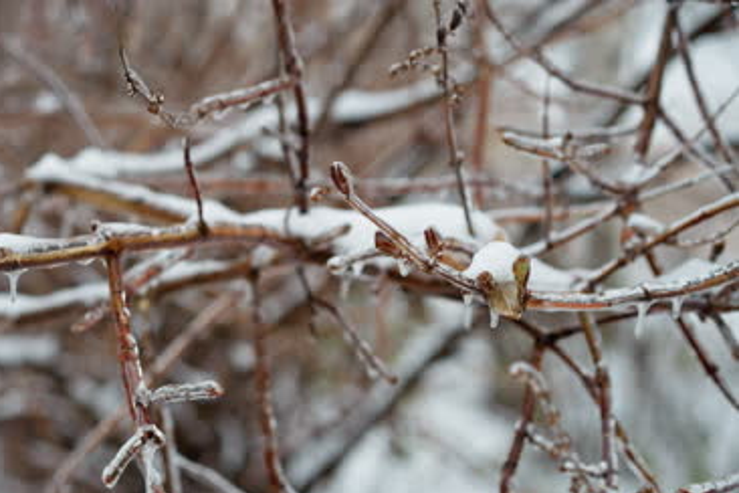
Measured across, the ice-covered twig near (186,392) comes to 5 mm.
The maximum extent of the ice-covered twig near (186,392) is roughly 20 mm.
